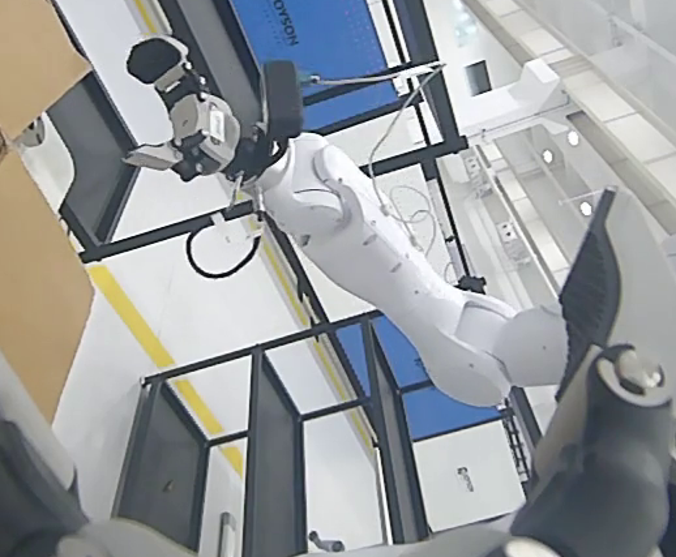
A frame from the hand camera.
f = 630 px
From the viewpoint, point (256, 515) is farther than point (403, 265) by approximately 0.83 m.
The range offset of point (474, 495) beyond point (163, 265) is 2.54 m.
The distance between the lens and point (269, 326) is 3.40 m.
The camera depth at point (187, 167) is 0.57 m.
